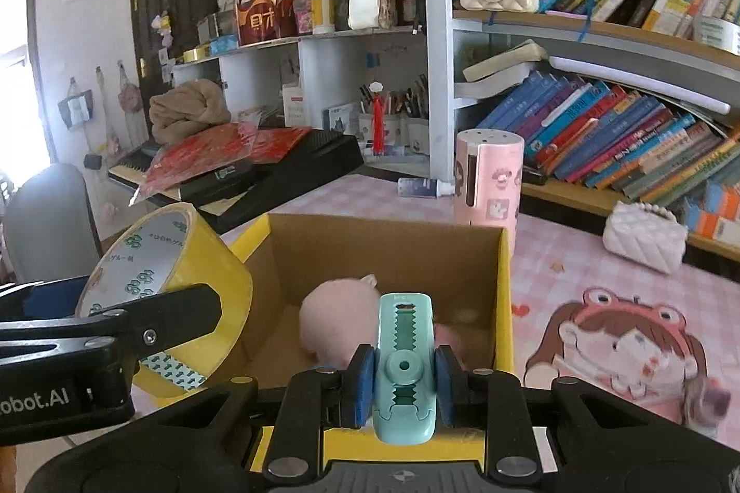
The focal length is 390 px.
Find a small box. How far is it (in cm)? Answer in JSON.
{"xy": [722, 202], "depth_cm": 43.0}
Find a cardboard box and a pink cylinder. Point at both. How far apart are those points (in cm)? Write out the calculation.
Cardboard box: pixel (460, 265), depth ≈ 35.7 cm
Pink cylinder: pixel (488, 157), depth ≈ 41.1 cm
Gap across the image ≈ 12.6 cm
Depth gap = 41.1 − 35.7 = 5.4 cm
Total distance = √(gap across the image² + depth gap²) = √(12.6² + 5.4²) = 13.7 cm
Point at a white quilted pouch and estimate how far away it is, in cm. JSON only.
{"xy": [642, 232], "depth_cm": 45.3}
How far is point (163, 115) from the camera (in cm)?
102.3
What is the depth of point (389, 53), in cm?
94.2
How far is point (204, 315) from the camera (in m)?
0.120
